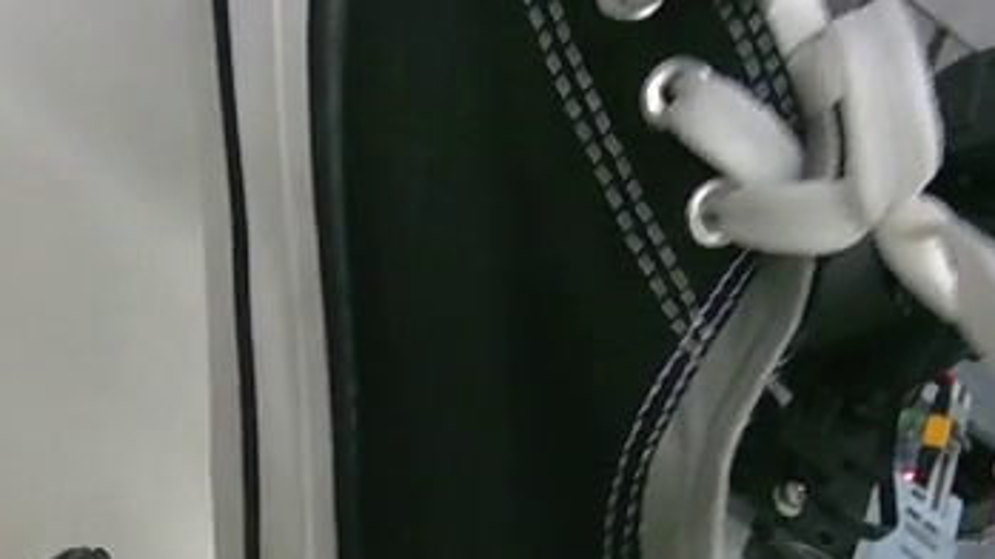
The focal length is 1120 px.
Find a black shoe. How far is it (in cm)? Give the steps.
Location: (497, 366)
Endpoints: (215, 308), (802, 308)
Size in pixels = 802 - 215 = 587 px
Real size ≈ 8.6 cm
Depth = focal length × real size / size in pixels = 1120 × 8.6 / 587 = 16.4 cm
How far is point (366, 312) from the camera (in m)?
0.161
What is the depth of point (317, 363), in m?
0.162
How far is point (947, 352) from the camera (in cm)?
41.2
